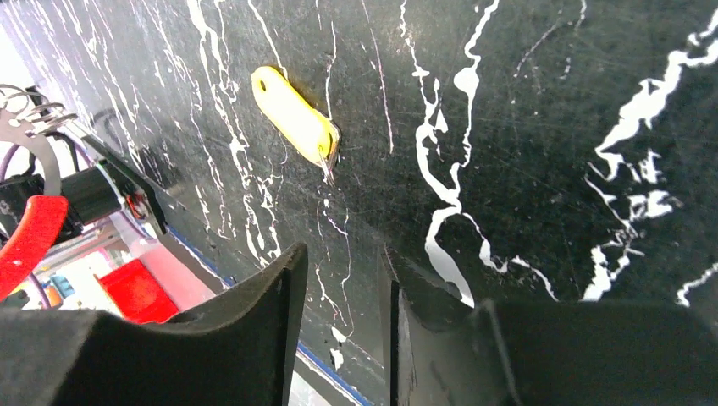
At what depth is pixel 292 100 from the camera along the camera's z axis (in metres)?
0.149

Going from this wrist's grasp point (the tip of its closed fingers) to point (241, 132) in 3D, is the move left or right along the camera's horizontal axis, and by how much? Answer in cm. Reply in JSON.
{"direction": "left", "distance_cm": 5.6}

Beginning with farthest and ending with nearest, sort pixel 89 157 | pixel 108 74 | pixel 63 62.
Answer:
pixel 89 157 → pixel 63 62 → pixel 108 74

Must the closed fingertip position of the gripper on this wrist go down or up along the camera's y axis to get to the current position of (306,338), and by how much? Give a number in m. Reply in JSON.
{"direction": "down", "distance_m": 0.087}

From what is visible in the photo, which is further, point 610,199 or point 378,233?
point 378,233

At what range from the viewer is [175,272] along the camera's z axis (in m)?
0.526

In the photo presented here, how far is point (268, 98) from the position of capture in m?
0.159

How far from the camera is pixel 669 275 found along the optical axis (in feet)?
0.292

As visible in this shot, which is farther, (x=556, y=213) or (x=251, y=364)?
(x=556, y=213)

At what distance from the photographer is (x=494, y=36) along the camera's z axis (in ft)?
0.294

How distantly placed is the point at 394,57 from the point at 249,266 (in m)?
0.228

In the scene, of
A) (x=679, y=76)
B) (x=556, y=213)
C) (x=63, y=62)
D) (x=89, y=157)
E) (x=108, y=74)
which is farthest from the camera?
(x=89, y=157)

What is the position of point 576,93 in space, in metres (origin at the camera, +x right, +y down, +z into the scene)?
(0.050, -0.026, 0.084)

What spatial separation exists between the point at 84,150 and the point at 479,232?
58.3cm

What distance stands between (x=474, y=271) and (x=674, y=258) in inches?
2.28

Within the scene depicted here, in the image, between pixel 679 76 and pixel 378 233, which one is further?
pixel 378 233

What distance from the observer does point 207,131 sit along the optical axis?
22.7cm

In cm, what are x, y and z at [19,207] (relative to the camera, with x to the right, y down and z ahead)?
(-34.2, 0.1, 36.4)

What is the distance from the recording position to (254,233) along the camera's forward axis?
0.834 ft

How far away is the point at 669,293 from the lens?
91 millimetres

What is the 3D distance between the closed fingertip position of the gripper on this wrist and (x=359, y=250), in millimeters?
28

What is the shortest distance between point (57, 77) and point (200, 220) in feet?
0.980

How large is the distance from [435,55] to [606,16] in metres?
0.041

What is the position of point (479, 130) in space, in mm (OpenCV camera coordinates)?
(34, -22, 105)

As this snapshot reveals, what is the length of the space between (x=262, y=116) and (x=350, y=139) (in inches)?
2.25

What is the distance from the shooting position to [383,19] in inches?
4.25

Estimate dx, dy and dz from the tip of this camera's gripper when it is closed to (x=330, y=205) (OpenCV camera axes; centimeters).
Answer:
(-0.6, -1.8, 2.5)
